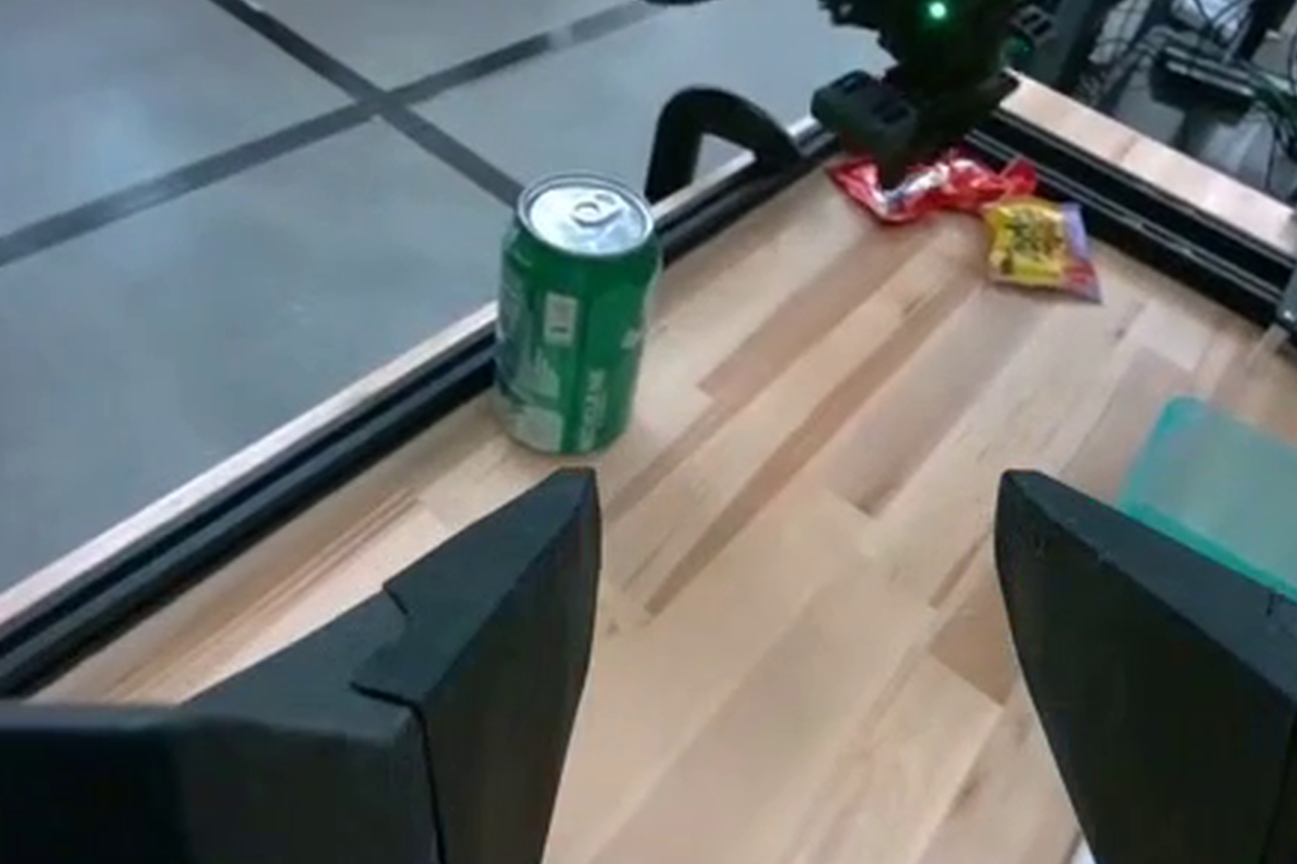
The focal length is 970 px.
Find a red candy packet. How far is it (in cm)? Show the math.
Position in the image: (948, 182)
Edge pixels: (845, 193), (1035, 177)
Size in the image = sqrt((1035 - 845)^2 + (193 - 177)^2) = 191 px
Actual size ≈ 13.9 cm
Distance from the camera = focal length * actual size / size in the image = 970 * 13.9 / 191 = 70.6 cm
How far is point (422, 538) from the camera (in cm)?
40.5
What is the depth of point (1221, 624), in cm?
7.1
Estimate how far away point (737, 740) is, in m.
0.369
